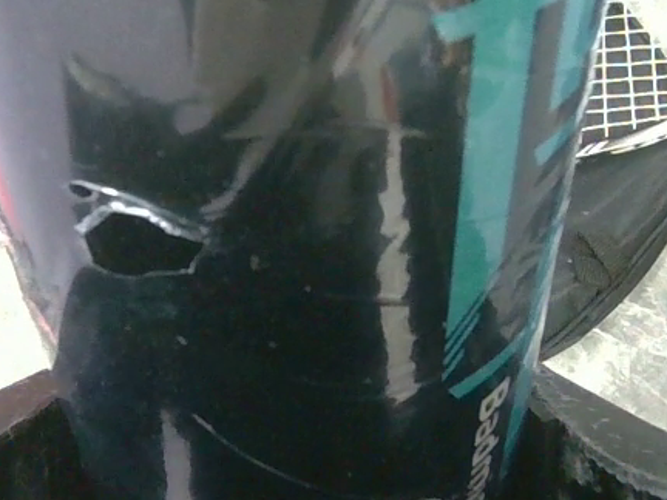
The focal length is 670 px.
Give the dark tube's location relative to the fingertip point as (x, y, z) in inches; axes follow the camera with x right, y up, z backward.
0.0, 1.3, 3.9
